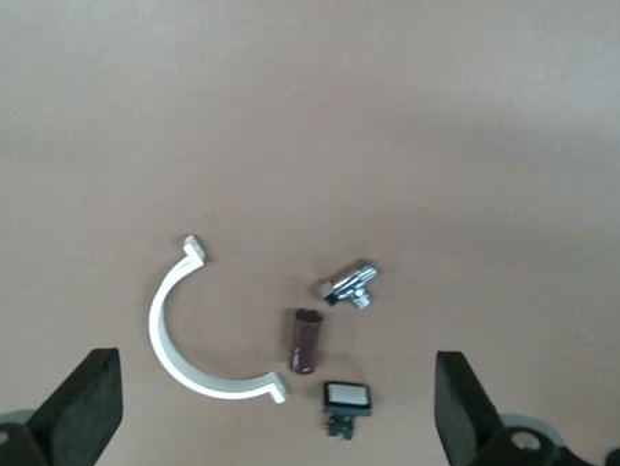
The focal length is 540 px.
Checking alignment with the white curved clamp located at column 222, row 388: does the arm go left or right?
left

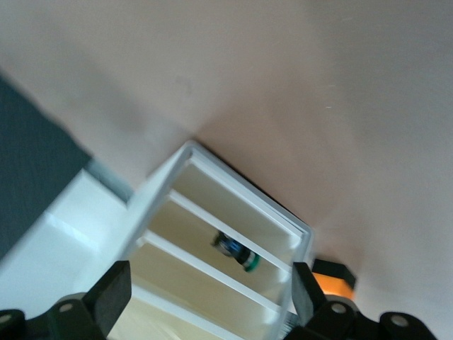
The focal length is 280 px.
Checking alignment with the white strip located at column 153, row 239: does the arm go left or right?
left

